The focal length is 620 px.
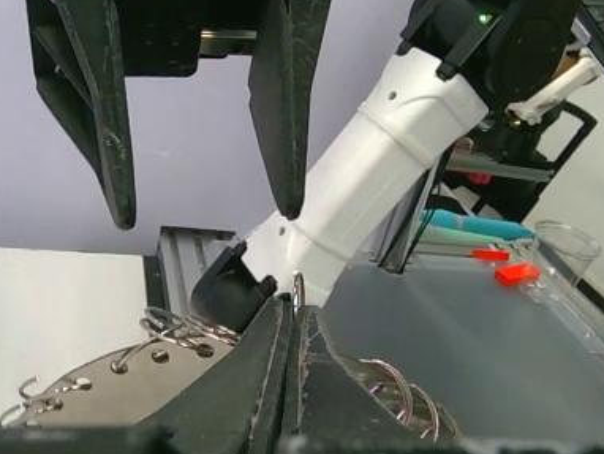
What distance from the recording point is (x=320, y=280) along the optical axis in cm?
43.9

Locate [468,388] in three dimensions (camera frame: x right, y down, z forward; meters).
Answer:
(0.173, 0.167, 0.634)

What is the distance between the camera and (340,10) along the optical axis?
0.661 meters

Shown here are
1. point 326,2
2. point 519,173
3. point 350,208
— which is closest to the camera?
point 326,2

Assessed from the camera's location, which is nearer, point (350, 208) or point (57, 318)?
point (350, 208)

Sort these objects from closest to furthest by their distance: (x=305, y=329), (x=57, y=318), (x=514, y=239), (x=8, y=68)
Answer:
(x=305, y=329)
(x=57, y=318)
(x=8, y=68)
(x=514, y=239)

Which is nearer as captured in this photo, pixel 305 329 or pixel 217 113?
pixel 305 329

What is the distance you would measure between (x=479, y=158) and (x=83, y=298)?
3.252 feet

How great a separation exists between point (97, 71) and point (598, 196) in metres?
2.654

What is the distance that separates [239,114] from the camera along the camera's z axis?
702 mm

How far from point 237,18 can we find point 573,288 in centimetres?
75.8

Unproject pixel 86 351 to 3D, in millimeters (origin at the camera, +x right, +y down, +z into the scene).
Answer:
(-190, 110, 549)

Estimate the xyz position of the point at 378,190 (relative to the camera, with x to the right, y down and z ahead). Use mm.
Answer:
(52, -24, 422)

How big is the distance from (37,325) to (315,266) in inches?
11.38

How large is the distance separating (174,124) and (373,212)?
0.337m

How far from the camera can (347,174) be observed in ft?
1.372

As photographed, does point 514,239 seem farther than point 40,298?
Yes

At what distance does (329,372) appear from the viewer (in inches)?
3.84

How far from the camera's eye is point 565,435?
60.5 centimetres

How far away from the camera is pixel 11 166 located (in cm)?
66.7

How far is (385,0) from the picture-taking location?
66.8cm

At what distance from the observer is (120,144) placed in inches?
7.26
